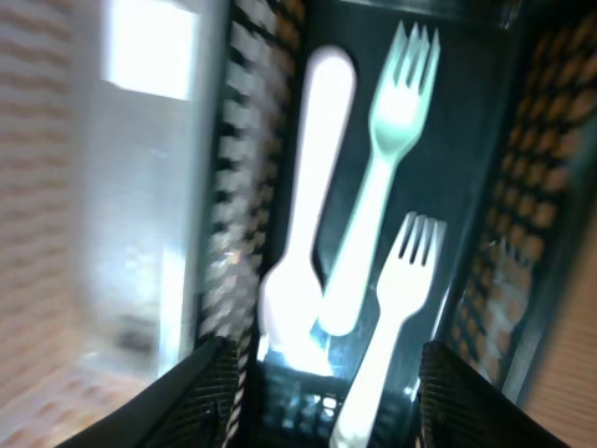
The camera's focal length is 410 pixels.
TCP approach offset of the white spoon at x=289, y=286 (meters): 0.11
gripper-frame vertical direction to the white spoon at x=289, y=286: down
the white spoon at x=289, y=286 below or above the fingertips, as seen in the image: above
